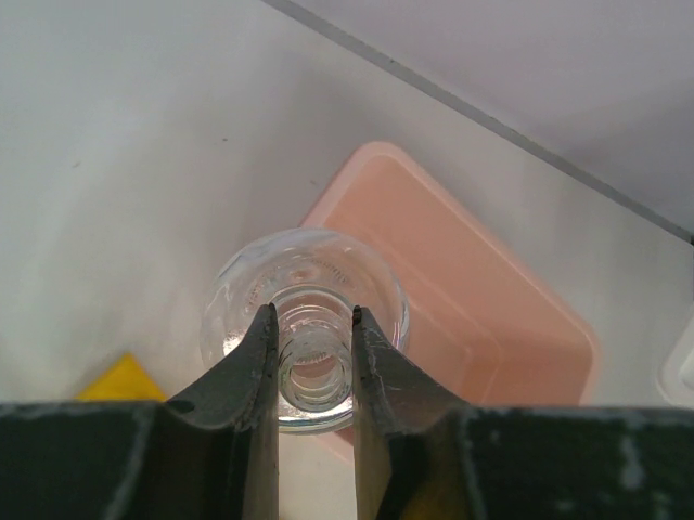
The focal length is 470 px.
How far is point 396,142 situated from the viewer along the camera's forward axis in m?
0.548

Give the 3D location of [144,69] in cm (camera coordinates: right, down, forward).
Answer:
(-19.2, -18.0, 43.0)

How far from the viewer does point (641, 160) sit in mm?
658

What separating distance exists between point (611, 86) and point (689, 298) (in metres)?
0.407

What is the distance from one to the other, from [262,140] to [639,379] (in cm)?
60.2

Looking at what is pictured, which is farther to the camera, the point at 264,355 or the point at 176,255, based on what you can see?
the point at 176,255

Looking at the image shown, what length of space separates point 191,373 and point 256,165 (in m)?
0.209

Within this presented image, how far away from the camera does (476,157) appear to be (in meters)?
0.602

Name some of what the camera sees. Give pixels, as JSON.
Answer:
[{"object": "small round clear glassware", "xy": [319, 265]}]

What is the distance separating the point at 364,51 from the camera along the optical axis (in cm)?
55.8

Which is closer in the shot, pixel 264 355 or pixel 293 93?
pixel 264 355

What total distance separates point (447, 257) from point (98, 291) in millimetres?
305

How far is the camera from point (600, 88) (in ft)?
1.815

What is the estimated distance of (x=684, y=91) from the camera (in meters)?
0.532

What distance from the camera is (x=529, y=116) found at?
2.049ft

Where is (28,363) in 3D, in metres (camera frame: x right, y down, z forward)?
(-0.247, 0.080, 0.346)

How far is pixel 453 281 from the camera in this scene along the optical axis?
456mm

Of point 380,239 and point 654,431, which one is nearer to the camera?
point 654,431
